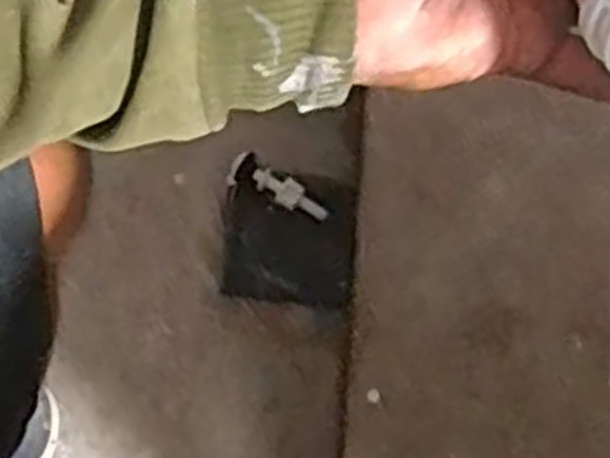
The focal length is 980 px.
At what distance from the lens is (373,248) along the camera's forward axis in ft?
2.254

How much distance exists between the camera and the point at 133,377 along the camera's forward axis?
0.742 meters

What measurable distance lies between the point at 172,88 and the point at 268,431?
1.496ft

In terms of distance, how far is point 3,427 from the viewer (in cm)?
42.7

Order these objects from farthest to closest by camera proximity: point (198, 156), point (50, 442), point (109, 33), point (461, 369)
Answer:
point (198, 156) > point (50, 442) > point (461, 369) > point (109, 33)

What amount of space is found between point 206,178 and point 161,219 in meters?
0.049

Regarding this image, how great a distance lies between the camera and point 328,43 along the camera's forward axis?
1.043 feet

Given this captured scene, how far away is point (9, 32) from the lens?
0.996 feet

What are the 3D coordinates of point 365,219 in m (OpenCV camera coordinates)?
(0.043, -0.007, 0.698)

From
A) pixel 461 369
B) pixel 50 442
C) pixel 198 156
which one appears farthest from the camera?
pixel 198 156

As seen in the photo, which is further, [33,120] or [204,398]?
[204,398]

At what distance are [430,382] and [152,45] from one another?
0.394 m

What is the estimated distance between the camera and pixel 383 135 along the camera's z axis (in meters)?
0.714

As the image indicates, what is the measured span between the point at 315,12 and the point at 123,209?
508mm

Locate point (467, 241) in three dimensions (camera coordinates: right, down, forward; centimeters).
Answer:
(11.2, 0.8, 67.9)

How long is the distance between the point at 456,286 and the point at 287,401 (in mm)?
158

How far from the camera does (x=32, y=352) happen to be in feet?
1.401

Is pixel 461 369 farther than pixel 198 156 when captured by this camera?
No

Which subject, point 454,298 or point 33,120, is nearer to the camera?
point 33,120

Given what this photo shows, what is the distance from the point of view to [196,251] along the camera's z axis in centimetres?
76.7

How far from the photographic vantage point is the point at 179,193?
0.788 m

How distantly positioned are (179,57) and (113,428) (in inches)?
18.91

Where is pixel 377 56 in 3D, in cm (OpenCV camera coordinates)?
(2.4, -5.7, 32.2)
